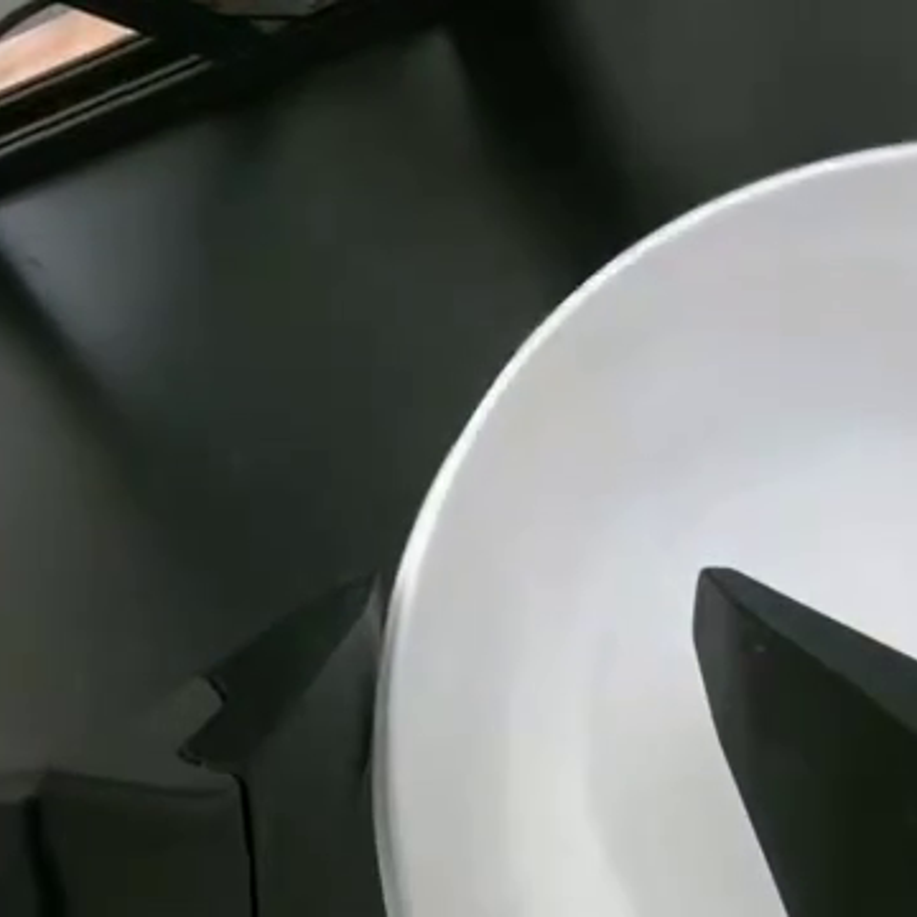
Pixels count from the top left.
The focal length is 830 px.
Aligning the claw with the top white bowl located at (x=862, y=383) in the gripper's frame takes 2.2 inches right and 0.8 inches up.
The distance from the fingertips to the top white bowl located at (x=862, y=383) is 2.7 inches.
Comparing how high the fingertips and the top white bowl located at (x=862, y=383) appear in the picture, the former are lower.
